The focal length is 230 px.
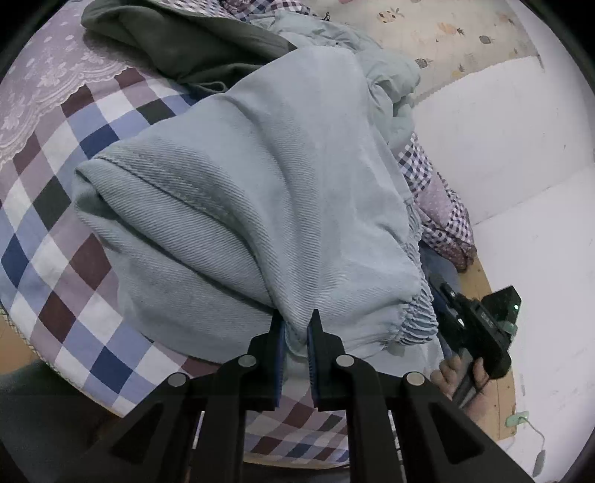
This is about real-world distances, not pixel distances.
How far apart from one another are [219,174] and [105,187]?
4.9 cm

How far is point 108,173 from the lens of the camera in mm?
65

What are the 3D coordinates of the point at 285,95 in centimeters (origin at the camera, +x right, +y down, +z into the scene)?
(-0.4, -8.9, 10.3)

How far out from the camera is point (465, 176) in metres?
1.16

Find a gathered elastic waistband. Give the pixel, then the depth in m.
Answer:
(420, 317), 0.170 m

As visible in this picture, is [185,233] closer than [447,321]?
Yes

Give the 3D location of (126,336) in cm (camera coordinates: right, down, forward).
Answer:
(-9.5, 4.5, 9.8)

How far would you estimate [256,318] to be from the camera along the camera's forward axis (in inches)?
4.24

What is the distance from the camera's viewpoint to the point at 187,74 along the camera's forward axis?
0.432 feet

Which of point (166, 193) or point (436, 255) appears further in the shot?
point (436, 255)

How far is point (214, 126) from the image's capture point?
90 mm

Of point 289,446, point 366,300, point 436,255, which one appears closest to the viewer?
point 366,300

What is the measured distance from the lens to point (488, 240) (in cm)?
120.0

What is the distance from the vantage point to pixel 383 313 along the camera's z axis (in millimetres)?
152

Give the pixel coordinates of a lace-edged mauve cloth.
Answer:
(48,82)

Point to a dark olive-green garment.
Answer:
(186,41)

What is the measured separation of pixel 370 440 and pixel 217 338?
0.08 meters

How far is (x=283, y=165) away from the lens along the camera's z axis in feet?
0.34

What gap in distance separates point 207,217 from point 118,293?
0.07 metres

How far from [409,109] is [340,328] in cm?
72.7
